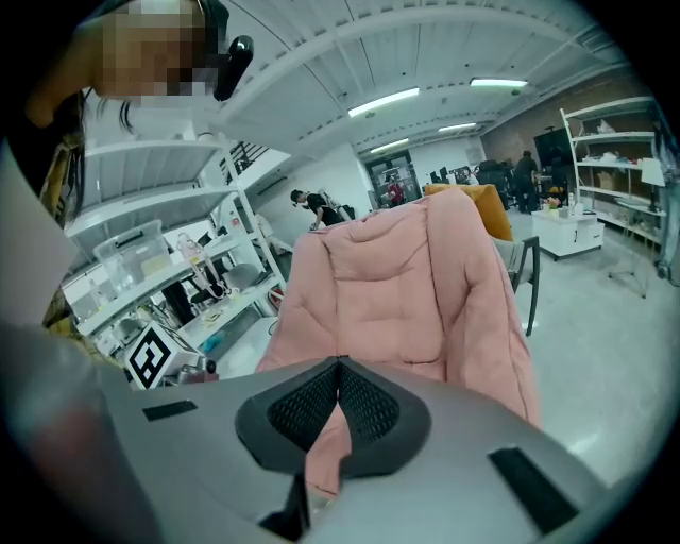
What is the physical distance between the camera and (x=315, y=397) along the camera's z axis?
8.1cm

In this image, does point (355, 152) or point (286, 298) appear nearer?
point (286, 298)

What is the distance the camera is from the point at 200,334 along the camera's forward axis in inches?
28.01

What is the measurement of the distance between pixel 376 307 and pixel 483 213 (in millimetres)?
515

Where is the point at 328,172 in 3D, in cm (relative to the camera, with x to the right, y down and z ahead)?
(-35.9, -294.7, 412.9)

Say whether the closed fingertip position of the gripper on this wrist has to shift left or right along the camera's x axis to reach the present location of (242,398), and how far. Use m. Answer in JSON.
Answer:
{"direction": "left", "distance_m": 0.040}

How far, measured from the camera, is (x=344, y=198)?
435.0 centimetres

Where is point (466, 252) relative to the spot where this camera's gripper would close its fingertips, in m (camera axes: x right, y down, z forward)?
(0.300, -0.107, 0.211)

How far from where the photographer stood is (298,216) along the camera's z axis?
484.9cm

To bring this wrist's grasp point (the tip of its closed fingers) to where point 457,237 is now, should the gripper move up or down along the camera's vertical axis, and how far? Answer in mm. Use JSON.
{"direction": "up", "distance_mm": 148}

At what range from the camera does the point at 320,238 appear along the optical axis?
24.67 inches

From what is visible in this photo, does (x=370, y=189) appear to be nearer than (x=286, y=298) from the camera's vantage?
No

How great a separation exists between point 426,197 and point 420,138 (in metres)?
5.516

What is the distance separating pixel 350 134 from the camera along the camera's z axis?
131.48 inches

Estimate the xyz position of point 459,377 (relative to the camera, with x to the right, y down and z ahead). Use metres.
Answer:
(0.219, 0.189, 0.228)

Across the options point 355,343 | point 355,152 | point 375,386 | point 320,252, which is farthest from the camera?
point 355,152

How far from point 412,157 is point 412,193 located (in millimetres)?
1171

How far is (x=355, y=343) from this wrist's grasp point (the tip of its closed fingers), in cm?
43.9

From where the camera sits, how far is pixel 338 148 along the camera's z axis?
3.785 m

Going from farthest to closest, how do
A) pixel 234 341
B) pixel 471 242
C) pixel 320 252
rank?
pixel 234 341 → pixel 320 252 → pixel 471 242

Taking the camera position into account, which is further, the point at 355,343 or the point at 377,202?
the point at 377,202

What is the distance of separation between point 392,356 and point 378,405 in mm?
444

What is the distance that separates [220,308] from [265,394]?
1.278m

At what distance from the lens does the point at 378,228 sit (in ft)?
1.639

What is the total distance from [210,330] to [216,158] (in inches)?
66.67

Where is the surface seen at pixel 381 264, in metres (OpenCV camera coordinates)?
(0.130, -0.037, 0.507)

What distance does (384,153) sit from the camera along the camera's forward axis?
4.350 m
